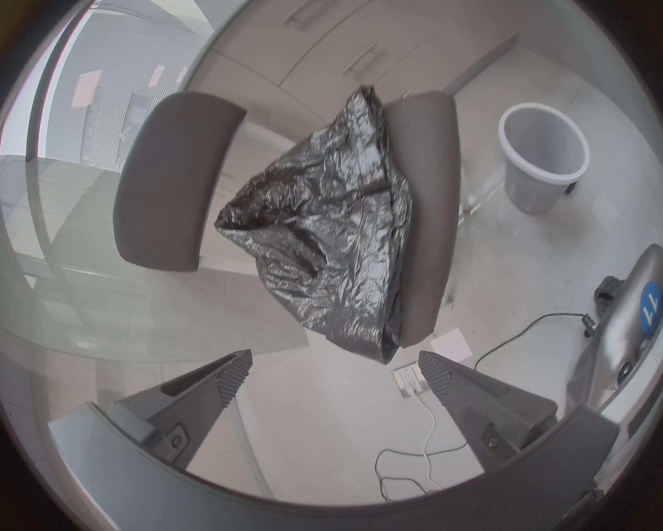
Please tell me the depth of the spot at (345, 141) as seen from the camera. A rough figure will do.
approximately 24 cm
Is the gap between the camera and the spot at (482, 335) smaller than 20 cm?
no
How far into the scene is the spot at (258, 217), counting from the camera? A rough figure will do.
approximately 30 cm
